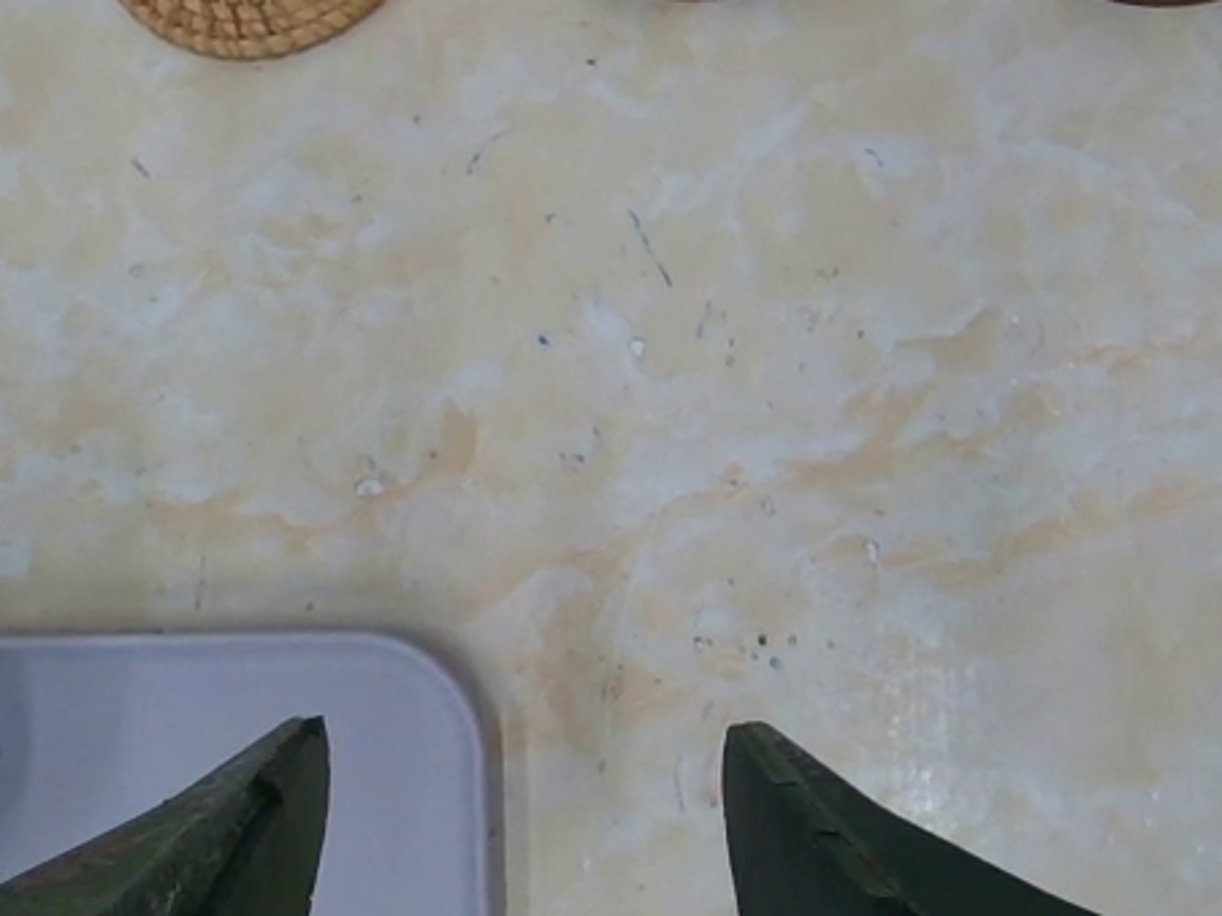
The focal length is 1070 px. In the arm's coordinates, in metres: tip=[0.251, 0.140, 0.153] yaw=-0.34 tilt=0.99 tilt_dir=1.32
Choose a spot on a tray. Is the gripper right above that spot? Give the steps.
Tray: pixel (69, 733)
Going straight down, the gripper lands at: (597, 732)
Gap right in the image: about -0.150 m
Gap up in the image: about -0.002 m
Image right, in the arm's axes = (cos(yaw), sin(yaw)) = (cos(-0.34), sin(-0.34)) = (0.943, -0.333)
Image up, in the arm's axes = (-sin(yaw), cos(yaw)) = (0.333, 0.943)
Move = gap right * image right + gap up * image up = -0.150 * (0.943, -0.333) + (-0.002) * (0.333, 0.943) = (-0.142, 0.048) m
New position = tip + move = (0.251, 0.140) + (-0.142, 0.048) = (0.109, 0.188) m
Length of the move = sqrt((-0.142)^2 + 0.048^2) = 0.150 m
Lined up (within 0.02 m)? 0.150 >= 0.02, so no
